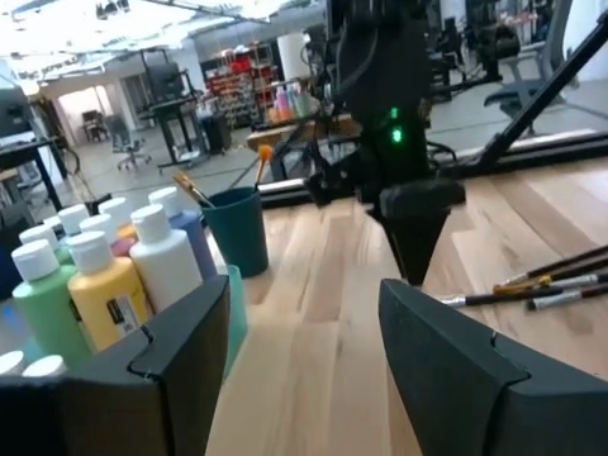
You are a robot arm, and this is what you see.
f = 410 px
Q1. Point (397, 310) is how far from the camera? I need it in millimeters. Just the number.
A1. 95

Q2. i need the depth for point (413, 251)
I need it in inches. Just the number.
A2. 12.1

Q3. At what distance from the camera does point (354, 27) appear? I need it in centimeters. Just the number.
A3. 26.9

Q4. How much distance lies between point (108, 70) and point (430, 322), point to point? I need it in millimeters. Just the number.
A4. 4811

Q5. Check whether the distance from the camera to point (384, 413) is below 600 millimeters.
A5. Yes

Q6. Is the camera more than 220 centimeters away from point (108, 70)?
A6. Yes

